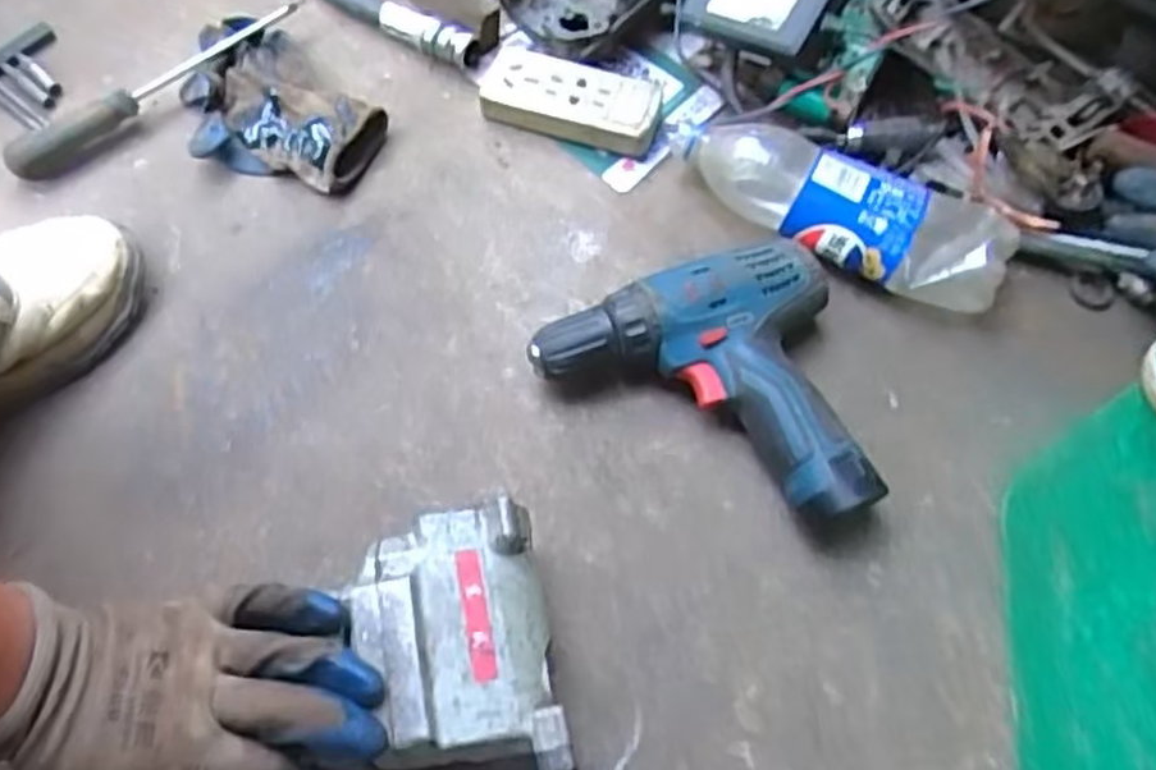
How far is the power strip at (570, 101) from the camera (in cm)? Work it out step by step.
Opposite edges: (480, 78), (660, 124)
Actual span ≈ 13.9 cm
Apparent span = √((660 - 480)² + (124 - 78)²) = 186 px
Focal length ≈ 880 px
Depth = focal length × actual span / apparent span = 880 × 13.9 / 186 = 65.8 cm
